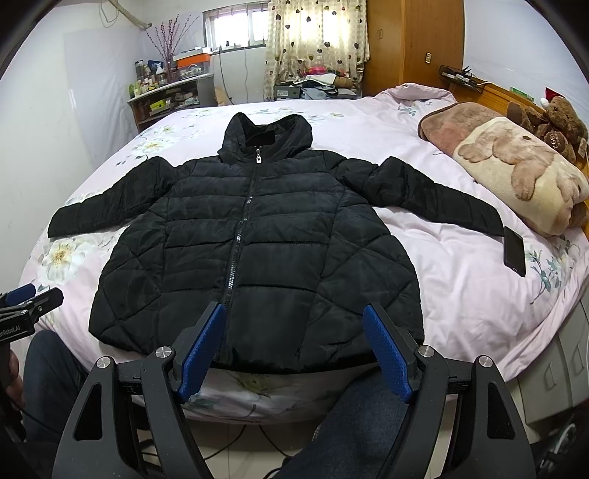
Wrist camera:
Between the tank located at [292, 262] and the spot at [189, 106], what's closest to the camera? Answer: Not found.
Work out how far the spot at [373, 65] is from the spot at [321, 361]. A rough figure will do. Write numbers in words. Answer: Two hundred ten centimetres.
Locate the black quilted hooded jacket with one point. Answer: [258, 239]
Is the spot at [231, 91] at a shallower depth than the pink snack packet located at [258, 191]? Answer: Not in frame.
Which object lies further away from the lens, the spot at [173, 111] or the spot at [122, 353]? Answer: The spot at [173, 111].
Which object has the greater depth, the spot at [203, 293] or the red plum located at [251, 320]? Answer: Not in the image.
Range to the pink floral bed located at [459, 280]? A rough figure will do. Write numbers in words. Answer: Thirty centimetres.
